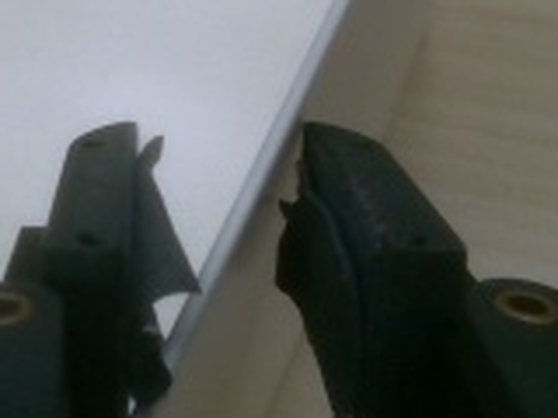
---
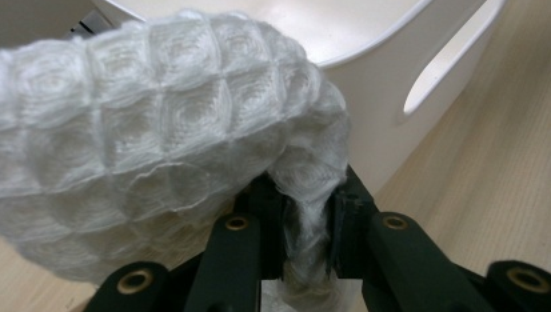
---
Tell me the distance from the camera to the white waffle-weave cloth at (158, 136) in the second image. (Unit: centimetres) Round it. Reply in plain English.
The white waffle-weave cloth at (158, 136) in the second image sits about 6 centimetres away.

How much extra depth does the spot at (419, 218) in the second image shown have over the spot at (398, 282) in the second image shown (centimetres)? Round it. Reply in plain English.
That's about 14 centimetres.

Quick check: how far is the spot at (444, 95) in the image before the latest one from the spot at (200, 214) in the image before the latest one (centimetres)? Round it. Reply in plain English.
roughly 9 centimetres

